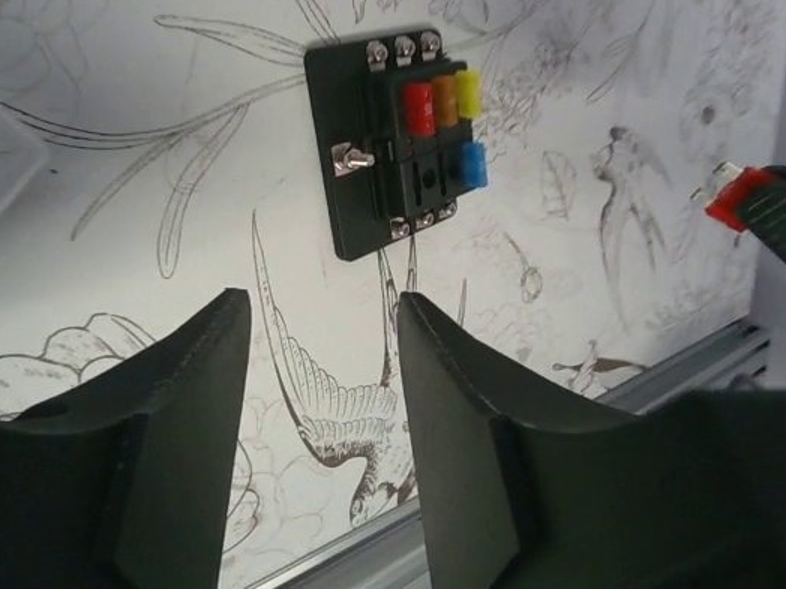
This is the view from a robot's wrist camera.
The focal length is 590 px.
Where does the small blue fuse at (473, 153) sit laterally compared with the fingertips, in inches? 2.6 inches to the right.
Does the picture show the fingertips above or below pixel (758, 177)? Below.
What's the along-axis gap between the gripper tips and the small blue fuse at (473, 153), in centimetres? Around 10.1 centimetres.
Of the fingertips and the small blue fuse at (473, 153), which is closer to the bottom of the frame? The fingertips.
